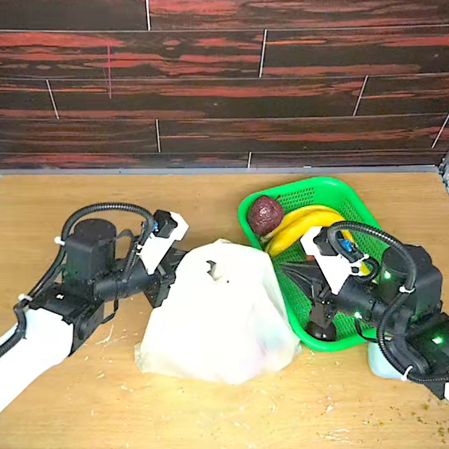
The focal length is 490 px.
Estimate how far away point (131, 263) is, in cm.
72.0
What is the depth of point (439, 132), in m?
1.17
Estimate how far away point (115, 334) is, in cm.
95.8
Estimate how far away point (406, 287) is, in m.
0.57
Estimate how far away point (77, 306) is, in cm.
62.9
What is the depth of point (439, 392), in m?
0.57
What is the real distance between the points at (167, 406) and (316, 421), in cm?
26.1
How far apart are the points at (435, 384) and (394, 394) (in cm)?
34.1
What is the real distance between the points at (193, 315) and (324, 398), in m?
0.32
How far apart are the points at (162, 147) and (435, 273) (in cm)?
75.5
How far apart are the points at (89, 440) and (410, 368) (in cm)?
53.7
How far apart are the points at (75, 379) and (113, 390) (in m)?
0.07
